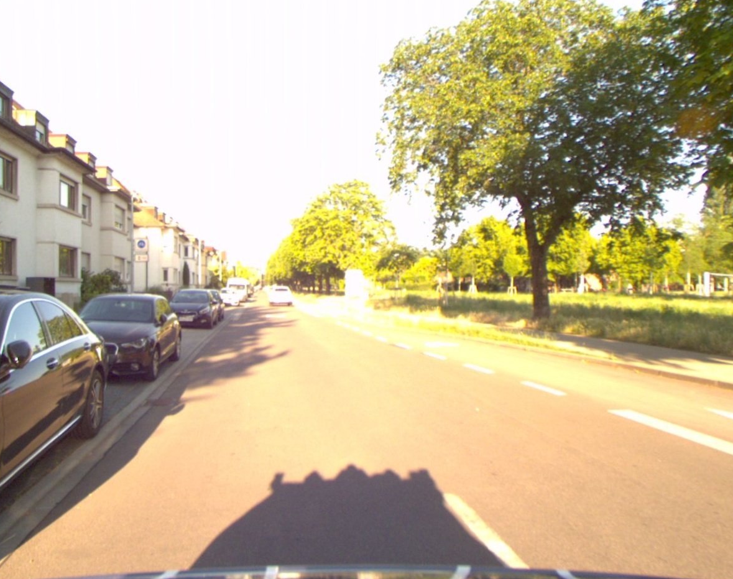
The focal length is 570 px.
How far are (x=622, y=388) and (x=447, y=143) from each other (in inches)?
457

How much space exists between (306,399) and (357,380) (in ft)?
5.70

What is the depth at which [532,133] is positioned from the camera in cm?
1708

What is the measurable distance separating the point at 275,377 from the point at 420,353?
4.44 m

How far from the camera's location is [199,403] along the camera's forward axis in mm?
7963

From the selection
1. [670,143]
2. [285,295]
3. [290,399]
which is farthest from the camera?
[285,295]

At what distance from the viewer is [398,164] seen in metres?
17.9

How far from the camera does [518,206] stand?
63.7ft

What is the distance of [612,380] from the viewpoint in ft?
32.2

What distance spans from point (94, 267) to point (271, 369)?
2176 cm

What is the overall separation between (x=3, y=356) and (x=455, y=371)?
304 inches

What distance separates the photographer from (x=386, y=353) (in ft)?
43.7

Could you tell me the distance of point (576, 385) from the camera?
30.8 ft

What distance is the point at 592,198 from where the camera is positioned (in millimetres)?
16756

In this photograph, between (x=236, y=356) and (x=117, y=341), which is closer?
(x=117, y=341)

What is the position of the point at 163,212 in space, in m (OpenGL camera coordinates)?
(-21.25, 7.98, -55.48)

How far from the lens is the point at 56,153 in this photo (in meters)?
20.8

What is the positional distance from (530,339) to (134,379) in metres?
10.4

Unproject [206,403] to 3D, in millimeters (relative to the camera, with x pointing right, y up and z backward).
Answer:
(-2385, -1665, -7997)

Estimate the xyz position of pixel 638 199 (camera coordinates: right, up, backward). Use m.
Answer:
(7.99, 2.74, -18.87)

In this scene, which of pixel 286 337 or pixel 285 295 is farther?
pixel 285 295

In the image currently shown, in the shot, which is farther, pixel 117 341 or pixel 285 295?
pixel 285 295

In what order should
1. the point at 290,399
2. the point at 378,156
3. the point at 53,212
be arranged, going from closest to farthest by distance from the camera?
the point at 290,399
the point at 378,156
the point at 53,212
